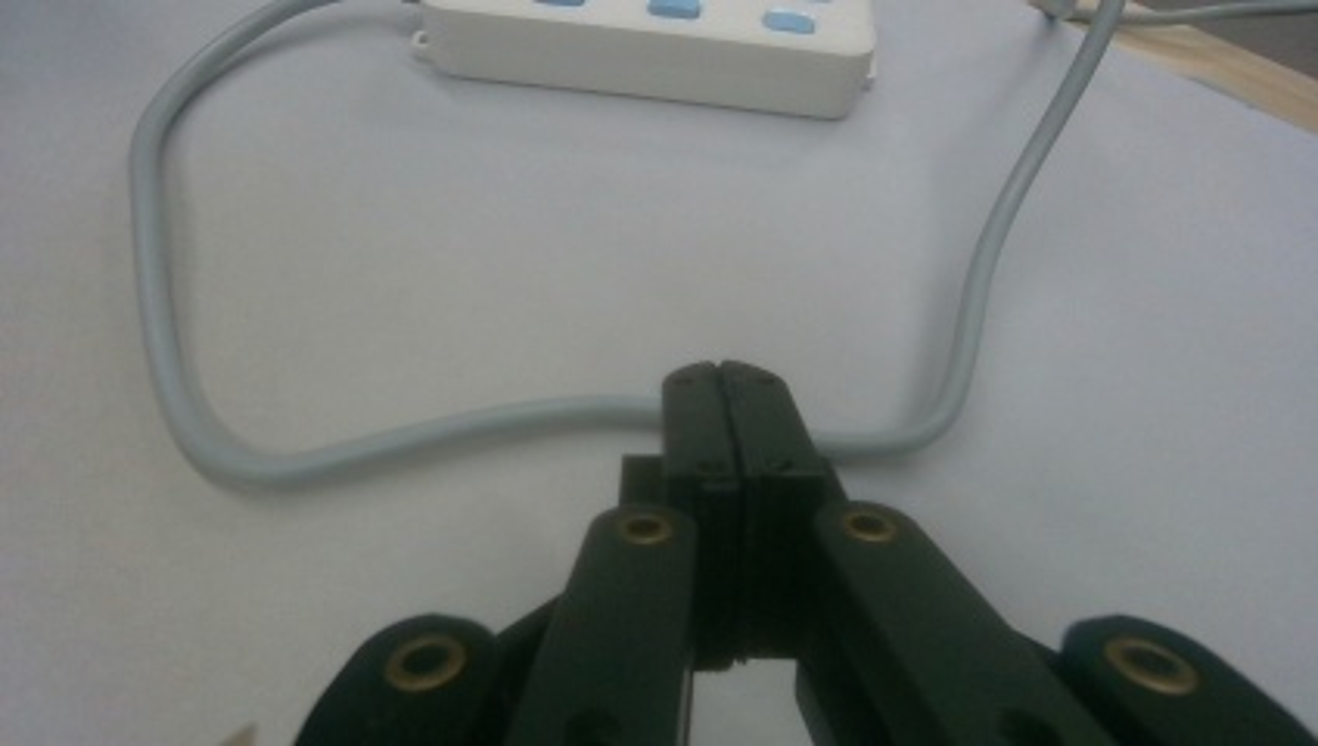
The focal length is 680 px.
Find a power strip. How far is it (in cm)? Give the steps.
Pixel: (766, 54)
Endpoints: (427, 59), (871, 59)
Apparent size = 871 − 427 = 444 px
Physical size ≈ 16.4 cm
Depth = focal length × physical size ÷ apparent size = 680 × 16.4 ÷ 444 = 25.1 cm
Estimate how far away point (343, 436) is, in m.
0.177
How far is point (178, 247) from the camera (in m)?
0.207
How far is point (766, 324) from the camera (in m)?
0.207
